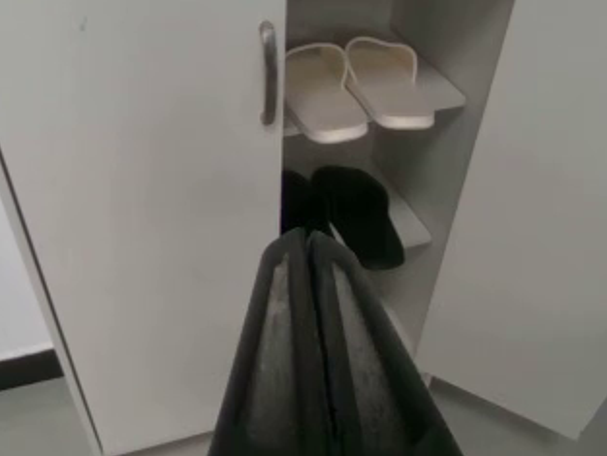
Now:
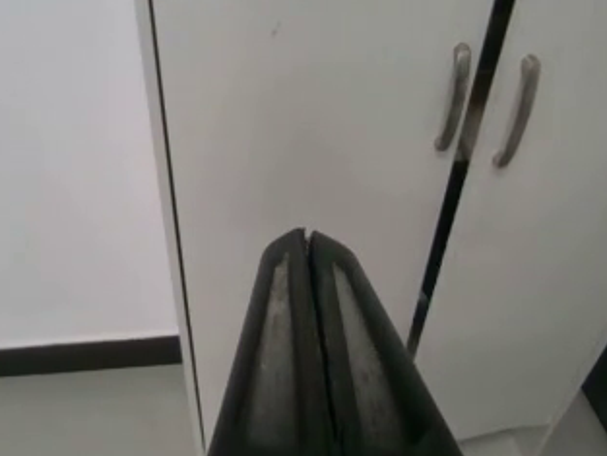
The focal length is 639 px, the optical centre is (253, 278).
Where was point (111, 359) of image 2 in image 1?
[1, 382]
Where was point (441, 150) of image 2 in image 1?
[267, 124]
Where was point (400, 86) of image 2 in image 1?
[216, 68]
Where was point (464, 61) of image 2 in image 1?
[270, 38]
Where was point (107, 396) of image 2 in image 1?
[1, 420]
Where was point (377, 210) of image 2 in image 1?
[220, 191]
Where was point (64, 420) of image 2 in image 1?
out of view
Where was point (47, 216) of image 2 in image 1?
out of view
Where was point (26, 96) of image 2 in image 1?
out of view
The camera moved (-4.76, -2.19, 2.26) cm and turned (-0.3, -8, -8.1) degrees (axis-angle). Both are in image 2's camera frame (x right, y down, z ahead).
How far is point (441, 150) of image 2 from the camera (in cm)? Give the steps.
Match in image 1: (267, 124)
Lens distortion: small
Without the rotation = (267, 124) rotated by (0.3, 8, 8.1) degrees = (379, 128)
Disparity in x = 379 - 441 = -62 px
Pixels from centre = 379 - 253 = 126 px
Depth = (focal length * move right - pixels from centre * move ahead) / disparity = (639 * (-4.76) - 126 * 2.26) / (-62) = (-3041.64 - 284.76) / (-62) = -3326.4 / (-62) = 53.7 cm
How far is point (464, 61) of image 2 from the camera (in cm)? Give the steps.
Match in image 1: (270, 38)
Lens distortion: small
Without the rotation = (270, 38) rotated by (0.3, 8, 8.1) degrees = (395, 41)
Disparity in x = 395 - 464 = -69 px
Pixels from centre = 395 - 253 = 142 px
Depth = (focal length * move right - pixels from centre * move ahead) / disparity = (639 * (-4.76) - 142 * 2.26) / (-69) = (-3041.64 - 320.92) / (-69) = -3362.56 / (-69) = 48.7 cm
